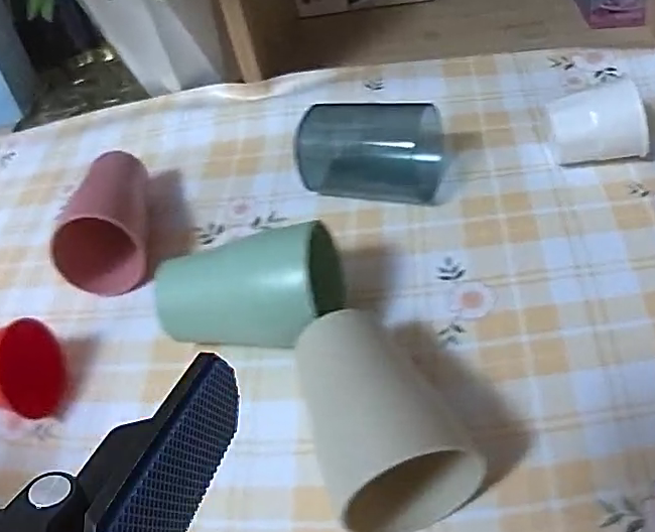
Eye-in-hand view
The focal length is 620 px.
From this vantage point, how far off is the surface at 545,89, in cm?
50.4 centimetres
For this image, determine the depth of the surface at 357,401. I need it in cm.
28.2 centimetres
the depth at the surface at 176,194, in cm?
51.0 centimetres
